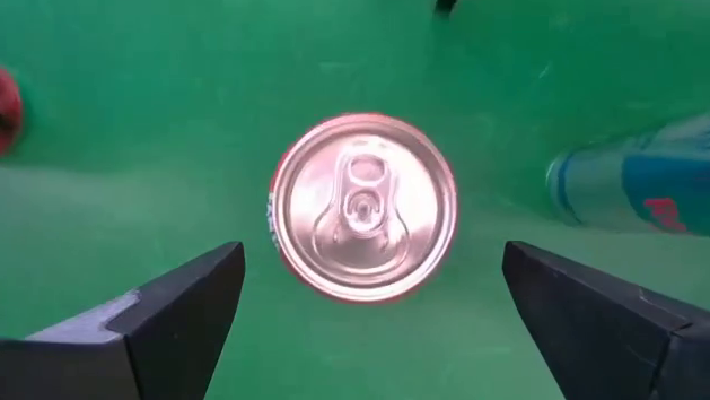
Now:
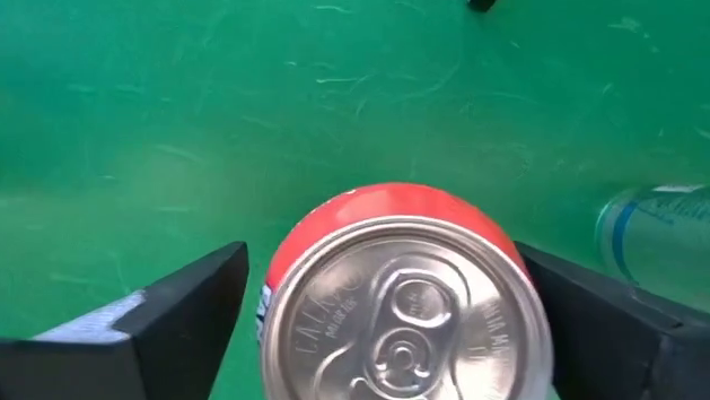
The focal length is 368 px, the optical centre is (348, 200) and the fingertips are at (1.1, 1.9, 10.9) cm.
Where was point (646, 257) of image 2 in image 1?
[582, 193]
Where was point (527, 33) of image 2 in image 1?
[482, 30]
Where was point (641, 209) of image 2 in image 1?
[577, 156]
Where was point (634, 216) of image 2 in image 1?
[572, 162]
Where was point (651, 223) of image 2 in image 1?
[583, 164]
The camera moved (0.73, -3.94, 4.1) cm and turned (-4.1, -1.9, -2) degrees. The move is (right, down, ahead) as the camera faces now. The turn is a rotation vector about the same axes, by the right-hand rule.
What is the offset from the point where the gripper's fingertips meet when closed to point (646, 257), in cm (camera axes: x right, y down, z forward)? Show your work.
In image 1: (582, 193)
Lens distortion: small
Corrected for the turn = (582, 193) rotated by (4.1, 1.9, 2) degrees = (601, 175)
Parallax in y = 175 - 257 = -82 px
Pixels from centre = 175 - 200 = -25 px
Depth = (focal length * move down - pixels from centre * move ahead) / parallax = (368 * (-3.94) - (-25) * 4.1) / (-82) = (-1449.92 - (-102.5)) / (-82) = -1347.42 / (-82) = 16.4 cm
Right of the camera = (x - centre x) * depth / focal length = (646 - 348) * 16.4 / 368 = 13.3 cm
Down from the camera = (y - centre y) * depth / focal length = (257 - 200) * 16.4 / 368 = 2.5 cm
From the fingertips = (right, down, depth) - fingertips = (13.3, 2.5, 16.4) - (1.1, 1.9, 10.9) = (12.2, 0.6, 5.5) cm
Would closing now pinch that exact spot? no
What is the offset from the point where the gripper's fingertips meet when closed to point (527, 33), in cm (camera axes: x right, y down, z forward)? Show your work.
In image 1: (482, 30)
Lens distortion: small
Corrected for the turn = (482, 30) rotated by (4.1, 1.9, 2) degrees = (508, 0)
Parallax in y = 0 - 33 = -33 px
Pixels from centre = 0 - 200 = -200 px
Depth = (focal length * move down - pixels from centre * move ahead) / parallax = (368 * (-3.94) - (-200) * 4.1) / (-33) = (-1449.92 - (-820)) / (-33) = -629.92 / (-33) = 19.1 cm
Right of the camera: about 9.4 cm
Down from the camera: about -8.8 cm
From the fingertips = (right, down, depth) - fingertips = (9.4, -8.8, 19.1) - (1.1, 1.9, 10.9) = (8.3, -10.7, 8.2) cm
Would closing now pinch that exact spot? no
